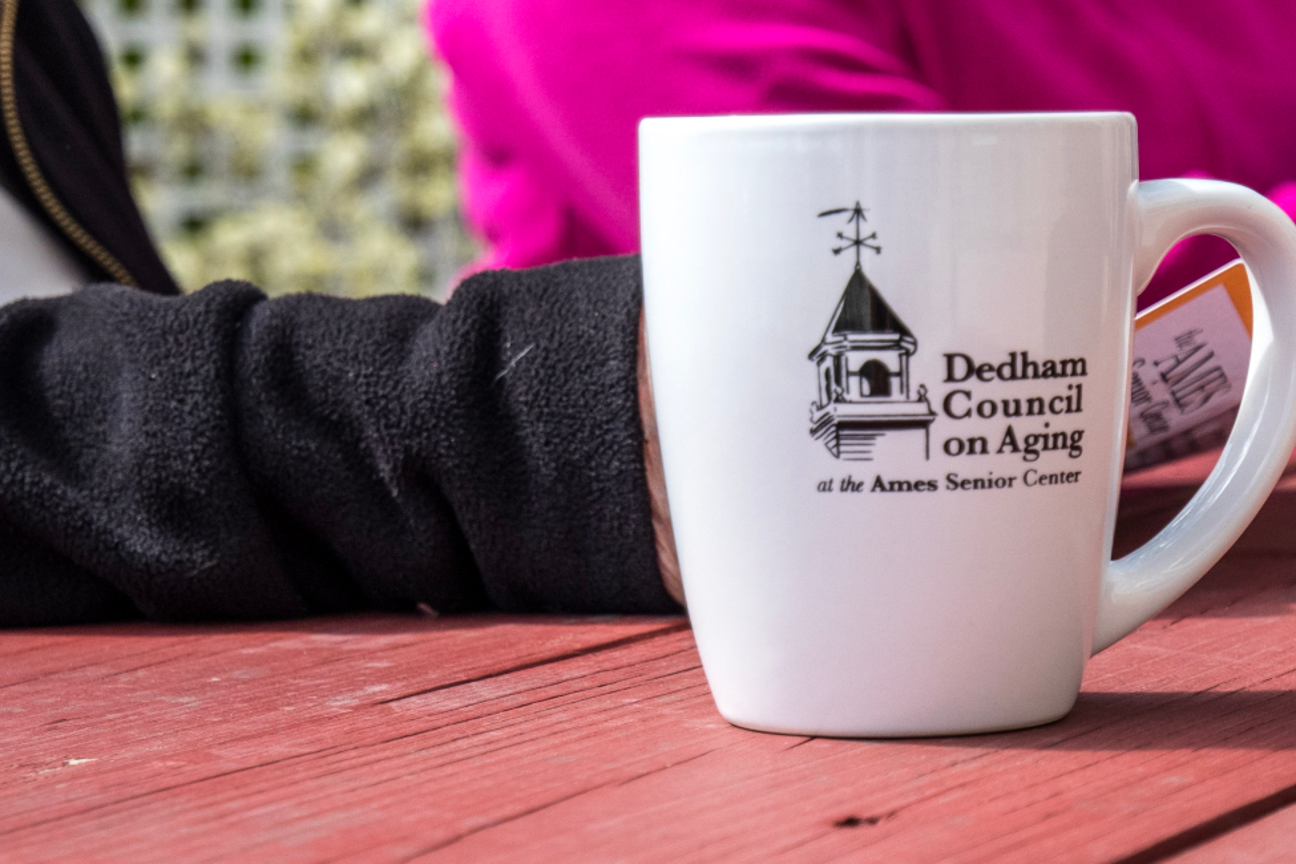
How far away from the viewer does the white ceramic mug at x=928, y=406 sit? Answer in inches.
=> That's 18.3 inches.
